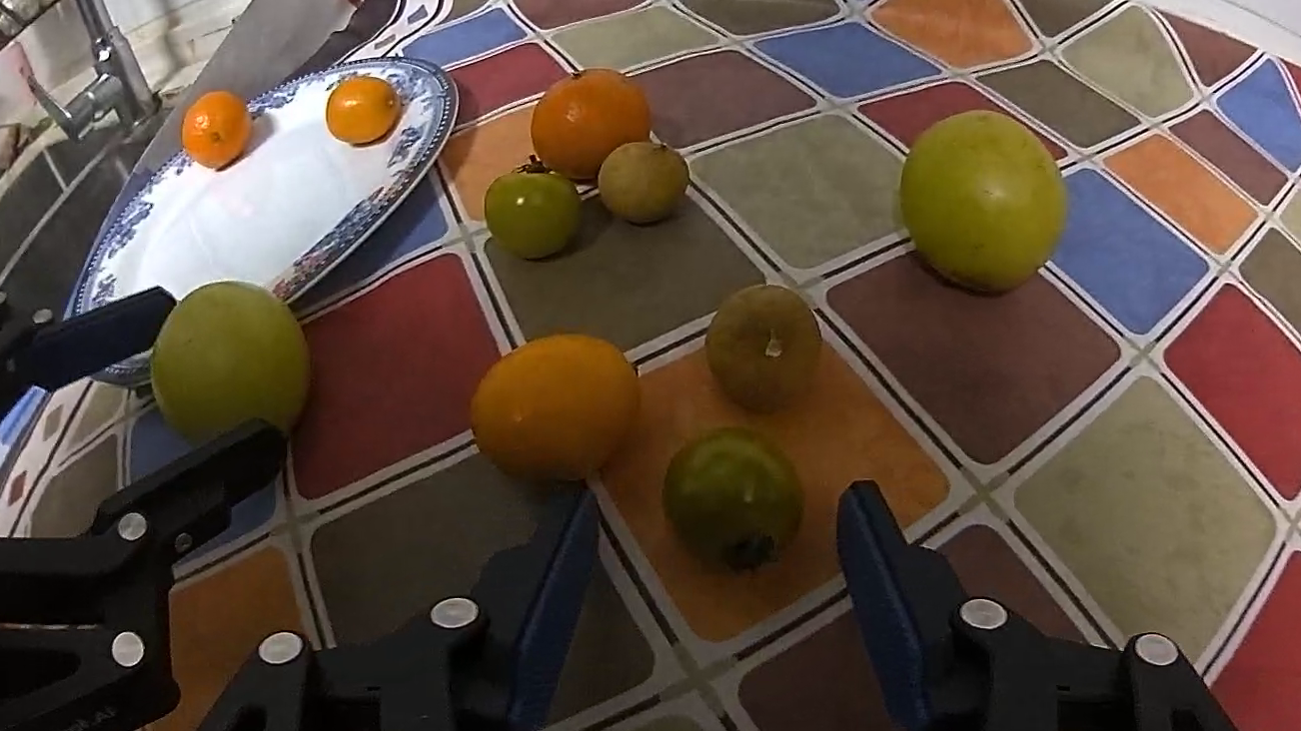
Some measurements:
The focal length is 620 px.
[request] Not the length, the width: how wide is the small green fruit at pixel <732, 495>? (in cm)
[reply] 2.7 centimeters
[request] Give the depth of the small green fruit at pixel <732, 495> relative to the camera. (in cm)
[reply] 11.2 centimeters
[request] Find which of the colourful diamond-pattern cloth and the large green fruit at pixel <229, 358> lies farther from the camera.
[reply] The colourful diamond-pattern cloth
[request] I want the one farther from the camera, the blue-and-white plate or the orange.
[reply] The blue-and-white plate
